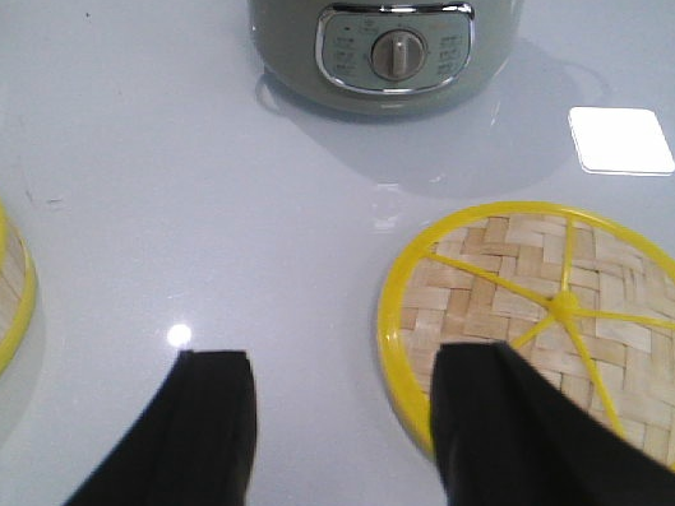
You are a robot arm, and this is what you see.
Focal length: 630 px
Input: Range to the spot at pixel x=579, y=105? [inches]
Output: 22.6 in
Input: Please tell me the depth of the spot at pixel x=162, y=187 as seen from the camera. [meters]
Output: 0.502 m
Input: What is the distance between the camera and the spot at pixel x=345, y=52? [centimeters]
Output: 47.5 cm
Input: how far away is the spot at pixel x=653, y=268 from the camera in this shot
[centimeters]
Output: 43.1 cm
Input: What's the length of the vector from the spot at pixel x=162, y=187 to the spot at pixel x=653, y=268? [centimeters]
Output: 36.7 cm
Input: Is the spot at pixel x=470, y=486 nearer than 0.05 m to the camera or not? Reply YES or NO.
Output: NO
